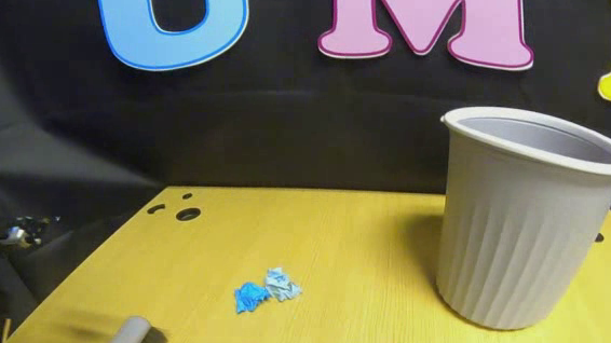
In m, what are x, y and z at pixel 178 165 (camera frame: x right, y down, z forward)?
(-0.282, -0.023, 0.739)

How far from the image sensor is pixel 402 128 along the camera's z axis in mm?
586

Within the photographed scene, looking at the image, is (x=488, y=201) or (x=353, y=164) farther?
(x=353, y=164)

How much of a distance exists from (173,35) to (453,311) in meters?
0.653

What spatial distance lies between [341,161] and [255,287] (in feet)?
1.106

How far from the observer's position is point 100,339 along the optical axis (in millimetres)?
345

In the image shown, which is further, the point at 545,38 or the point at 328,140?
the point at 328,140

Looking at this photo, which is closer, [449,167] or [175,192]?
[449,167]

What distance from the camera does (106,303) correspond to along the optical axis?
1.369 ft

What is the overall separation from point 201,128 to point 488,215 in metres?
0.553

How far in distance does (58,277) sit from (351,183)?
79.6cm

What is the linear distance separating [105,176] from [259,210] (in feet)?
1.339

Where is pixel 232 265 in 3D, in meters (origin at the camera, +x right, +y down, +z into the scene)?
(-0.113, 0.163, 0.503)

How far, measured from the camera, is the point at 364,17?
0.478 m

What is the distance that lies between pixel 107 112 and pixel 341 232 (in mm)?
569

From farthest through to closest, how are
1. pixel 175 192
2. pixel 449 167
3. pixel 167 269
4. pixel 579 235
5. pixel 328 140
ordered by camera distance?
pixel 175 192
pixel 328 140
pixel 167 269
pixel 449 167
pixel 579 235

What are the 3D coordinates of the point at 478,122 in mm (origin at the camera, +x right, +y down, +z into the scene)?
(207, -75, 378)

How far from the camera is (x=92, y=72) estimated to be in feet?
1.962

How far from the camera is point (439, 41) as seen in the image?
471mm

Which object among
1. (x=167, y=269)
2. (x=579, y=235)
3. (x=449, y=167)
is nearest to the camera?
(x=579, y=235)

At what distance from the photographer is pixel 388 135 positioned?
0.602 meters

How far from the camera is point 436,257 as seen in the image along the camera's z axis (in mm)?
487

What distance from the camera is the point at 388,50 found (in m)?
0.502
